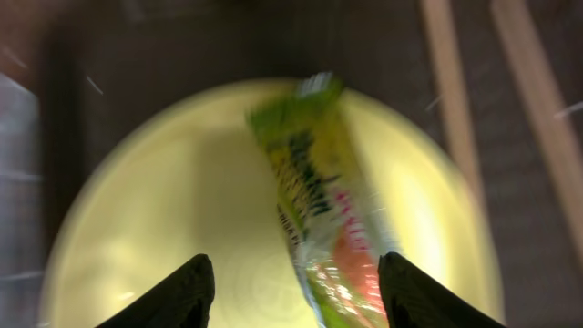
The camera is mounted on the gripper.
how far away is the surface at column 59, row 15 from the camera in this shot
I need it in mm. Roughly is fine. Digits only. 136
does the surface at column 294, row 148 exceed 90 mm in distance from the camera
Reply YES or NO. YES
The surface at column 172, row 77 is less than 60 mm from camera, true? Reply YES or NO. NO
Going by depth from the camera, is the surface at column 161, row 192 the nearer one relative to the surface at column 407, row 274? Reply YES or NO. NO
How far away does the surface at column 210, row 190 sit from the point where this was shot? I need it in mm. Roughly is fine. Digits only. 134
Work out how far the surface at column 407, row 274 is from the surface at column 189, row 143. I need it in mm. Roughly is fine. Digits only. 99
